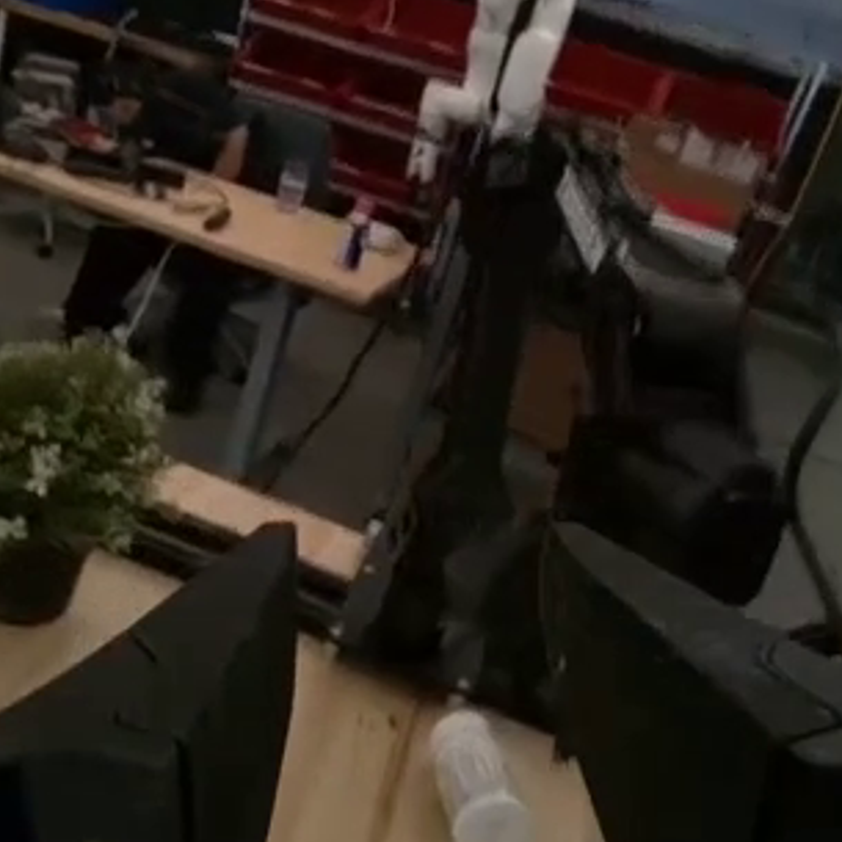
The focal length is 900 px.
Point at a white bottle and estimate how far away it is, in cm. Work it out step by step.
Position in the image: (487, 810)
Endpoints: (443, 804), (506, 775)
Size in pixels = sqrt((506 - 443)^2 + (804 - 775)^2) = 69 px
Real size ≈ 4.5 cm
Distance from the camera = focal length * real size / size in pixels = 900 * 4.5 / 69 = 58.7 cm
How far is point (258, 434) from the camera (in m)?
2.688
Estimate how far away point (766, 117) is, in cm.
439.4
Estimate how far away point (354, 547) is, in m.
0.881
